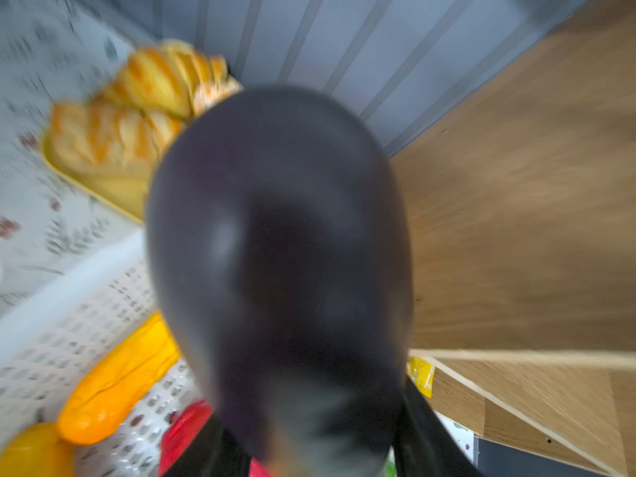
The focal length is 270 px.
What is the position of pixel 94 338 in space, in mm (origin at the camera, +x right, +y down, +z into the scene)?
(-195, 82, 241)

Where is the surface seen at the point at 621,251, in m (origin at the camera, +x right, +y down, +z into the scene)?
(0.132, 0.005, 0.113)

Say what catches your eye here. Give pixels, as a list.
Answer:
- dark purple toy eggplant (280, 247)

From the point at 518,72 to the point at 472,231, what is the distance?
0.521 ft

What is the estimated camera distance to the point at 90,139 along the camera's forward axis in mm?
241

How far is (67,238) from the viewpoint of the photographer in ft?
0.82

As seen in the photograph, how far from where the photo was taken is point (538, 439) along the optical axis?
0.34 m

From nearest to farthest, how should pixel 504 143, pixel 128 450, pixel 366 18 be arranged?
pixel 504 143 < pixel 128 450 < pixel 366 18

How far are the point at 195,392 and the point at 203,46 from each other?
0.39 m

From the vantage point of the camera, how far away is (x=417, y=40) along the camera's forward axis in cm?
26.5

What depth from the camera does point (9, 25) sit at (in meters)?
0.28

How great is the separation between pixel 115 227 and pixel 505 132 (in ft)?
1.20

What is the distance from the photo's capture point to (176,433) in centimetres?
20.9

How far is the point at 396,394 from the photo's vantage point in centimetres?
7.0

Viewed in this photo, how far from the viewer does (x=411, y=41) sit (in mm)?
268

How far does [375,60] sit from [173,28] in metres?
0.27

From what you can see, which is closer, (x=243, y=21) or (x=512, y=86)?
(x=512, y=86)

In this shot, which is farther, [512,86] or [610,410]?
[610,410]
